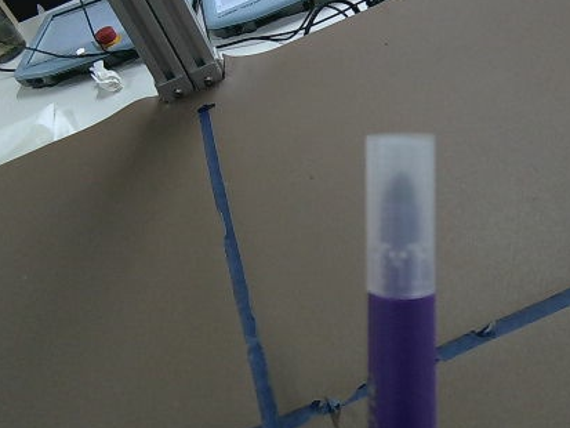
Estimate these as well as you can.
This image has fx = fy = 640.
The camera sees point column 478, row 95 at a depth of 49.2 cm.
The z-distance from the camera to point column 28, row 338 is 48.8 cm.
The distance from the camera to point column 33, row 130 comes out to 91.0 cm.
A string stretched from point column 28, row 338 to point column 140, row 149 would measure 19.8 cm.
The photo places point column 489, row 340 at a depth of 35.0 cm.
